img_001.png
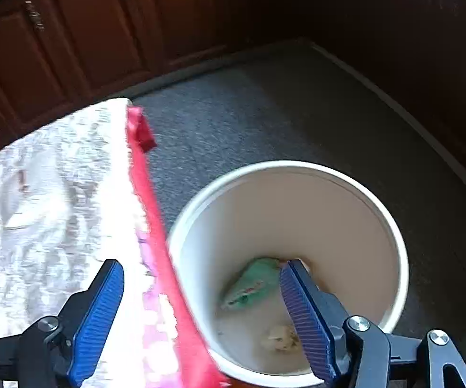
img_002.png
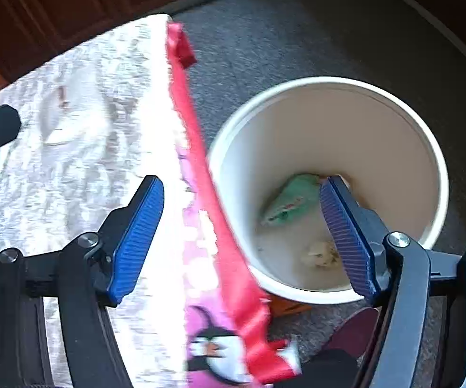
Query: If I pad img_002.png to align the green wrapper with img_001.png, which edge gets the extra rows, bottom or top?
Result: top
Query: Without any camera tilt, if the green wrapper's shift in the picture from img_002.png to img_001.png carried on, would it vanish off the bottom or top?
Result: bottom
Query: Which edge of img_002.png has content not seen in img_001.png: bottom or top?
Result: bottom
